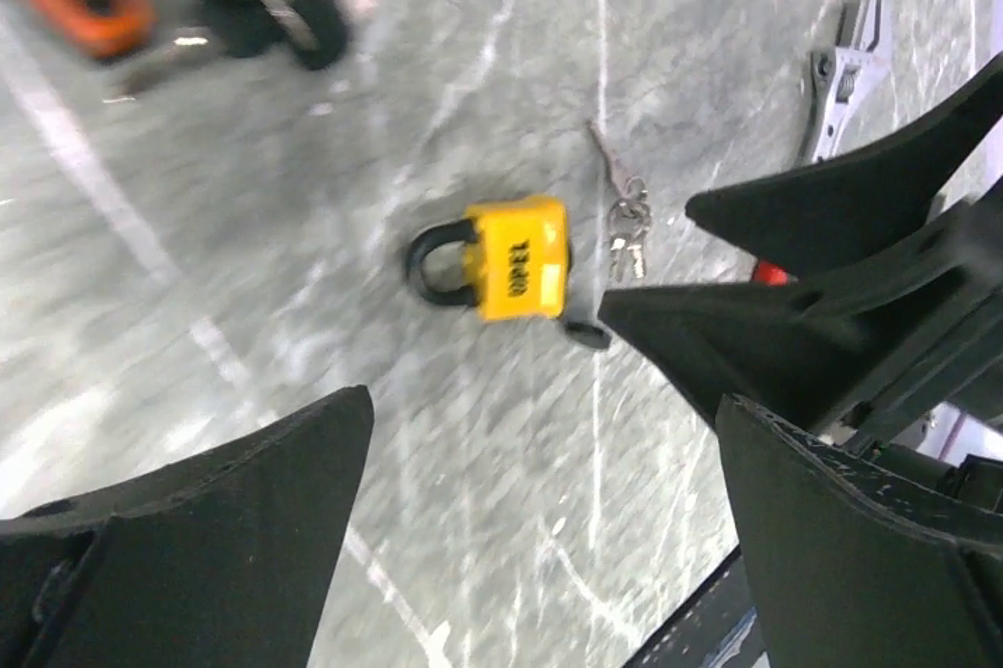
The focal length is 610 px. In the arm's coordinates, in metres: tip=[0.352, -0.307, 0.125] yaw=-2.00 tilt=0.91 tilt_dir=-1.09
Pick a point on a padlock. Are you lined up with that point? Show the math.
Padlock: pixel (509, 233)
Spot straight below the gripper: (375, 329)
Error right in the picture ≈ 0.044 m
Error up in the picture ≈ 0.037 m
Picture right, in the arm's axes = (cos(yaw), sin(yaw)) = (cos(-2.00), sin(-2.00)) = (-0.416, -0.909)
Picture up, in the arm's axes = (-sin(yaw), cos(yaw)) = (0.909, -0.416)
Move = error right × picture right + error up × picture up = 0.044 × (-0.416, -0.909) + 0.037 × (0.909, -0.416) = (0.015, -0.055) m
Target = tip + move = (0.352, -0.307) + (0.015, -0.055) = (0.367, -0.362) m
Length of the move = √(0.015² + (-0.055)²) = 0.057 m
Lined up (within 0.02 m)? 0.057 ≥ 0.02, so no
